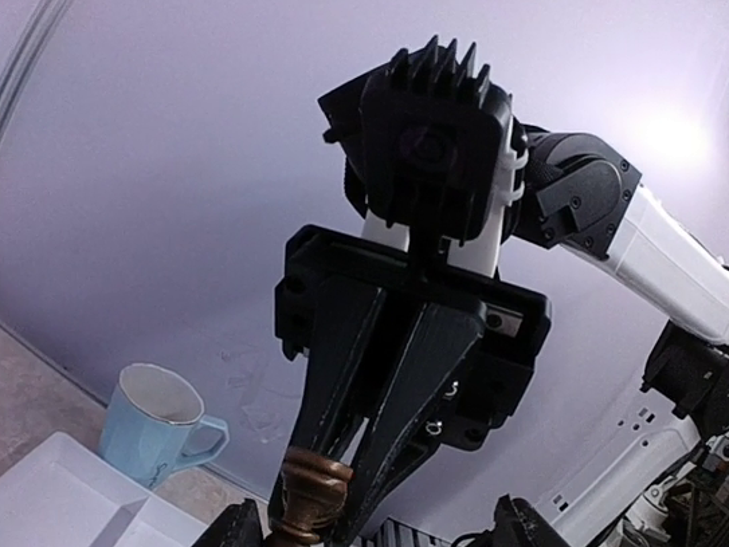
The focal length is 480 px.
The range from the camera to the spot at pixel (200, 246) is 530 mm.
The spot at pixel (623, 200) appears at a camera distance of 235 mm.
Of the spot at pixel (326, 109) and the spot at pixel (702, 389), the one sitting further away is the spot at pixel (702, 389).
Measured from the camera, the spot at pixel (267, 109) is 507 mm away.
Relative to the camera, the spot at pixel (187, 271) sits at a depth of 534 mm.
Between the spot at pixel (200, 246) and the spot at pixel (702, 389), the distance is 528 mm.
